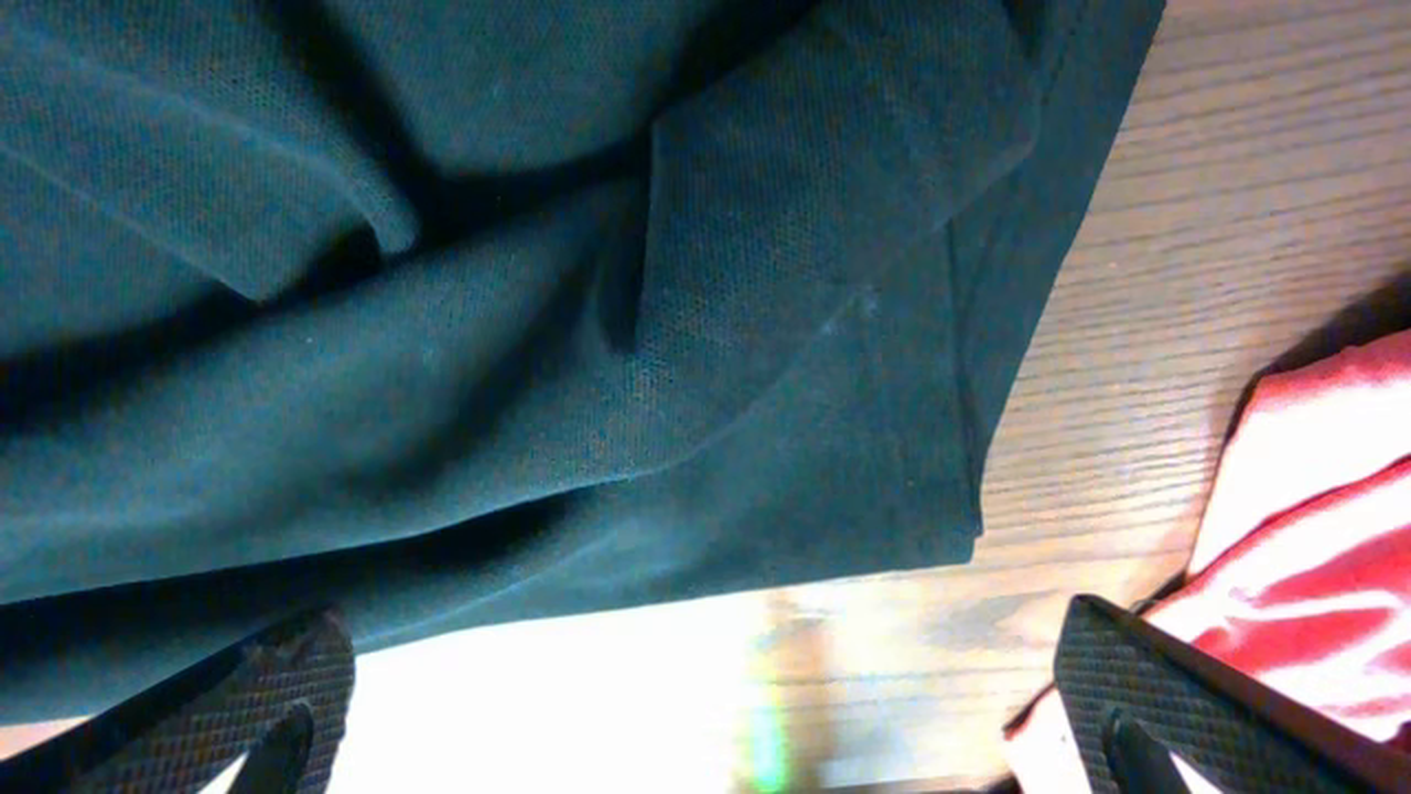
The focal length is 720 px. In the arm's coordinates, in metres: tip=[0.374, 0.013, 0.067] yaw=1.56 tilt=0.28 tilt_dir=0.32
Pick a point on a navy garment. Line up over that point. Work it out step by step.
Navy garment: pixel (525, 294)
Spot straight below the gripper: (679, 465)
Error right in the picture ≈ -0.026 m
Error up in the picture ≈ 0.019 m
Picture right, in the arm's axes = (cos(yaw), sin(yaw)) = (cos(1.56), sin(1.56)) = (0.011, 1.000)
Picture up, in the arm's axes = (-sin(yaw), cos(yaw)) = (-1.000, 0.011)
Move = error right × picture right + error up × picture up = -0.026 × (0.011, 1.000) + 0.019 × (-1.000, 0.011) = (-0.019, -0.026) m
Target = tip + move = (0.374, 0.013) + (-0.019, -0.026) = (0.355, -0.013) m
Distance to move = √((-0.019)² + (-0.026)²) = 0.032 m
Lined up to begin with (within 0.02 m)? 0.032 ≥ 0.02, so no
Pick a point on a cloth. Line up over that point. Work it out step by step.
Cloth: pixel (1290, 605)
Spot straight below the gripper: (679, 465)
Error right in the picture ≈ 0.189 m
Error up in the picture ≈ -0.103 m
Picture right, in the arm's axes = (cos(yaw), sin(yaw)) = (cos(1.56), sin(1.56)) = (0.011, 1.000)
Picture up, in the arm's axes = (-sin(yaw), cos(yaw)) = (-1.000, 0.011)
Move = error right × picture right + error up × picture up = 0.189 × (0.011, 1.000) + (-0.103) × (-1.000, 0.011) = (0.105, 0.188) m
Target = tip + move = (0.374, 0.013) + (0.105, 0.188) = (0.479, 0.201) m
Distance to move = √(0.105² + 0.188²) = 0.215 m
Lined up to begin with (within 0.02 m)? 0.215 ≥ 0.02, so no
